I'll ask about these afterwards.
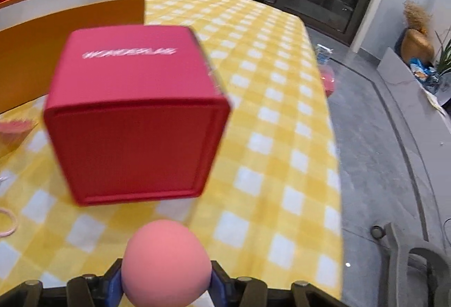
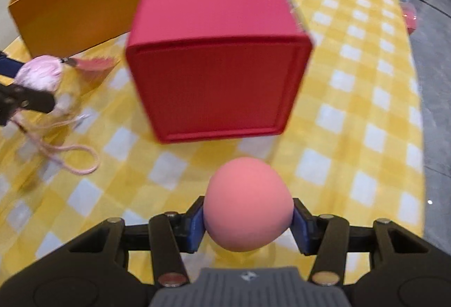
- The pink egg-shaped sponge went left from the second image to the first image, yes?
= yes
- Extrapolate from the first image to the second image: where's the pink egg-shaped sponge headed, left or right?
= right
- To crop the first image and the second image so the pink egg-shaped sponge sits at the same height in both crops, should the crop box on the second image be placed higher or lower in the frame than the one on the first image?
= higher
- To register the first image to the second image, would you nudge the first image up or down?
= up
